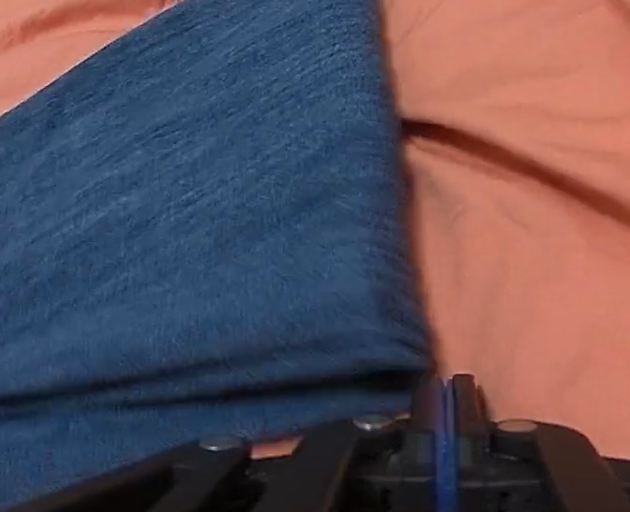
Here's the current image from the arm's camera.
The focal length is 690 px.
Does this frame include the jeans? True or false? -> true
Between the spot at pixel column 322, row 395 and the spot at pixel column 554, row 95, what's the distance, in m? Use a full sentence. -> The spot at pixel column 322, row 395 and the spot at pixel column 554, row 95 are 0.107m apart.
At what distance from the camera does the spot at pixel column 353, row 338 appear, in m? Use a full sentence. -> In camera coordinates, the spot at pixel column 353, row 338 has a depth of 0.167m.
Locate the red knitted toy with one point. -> This image doesn't seem to have a red knitted toy in it.
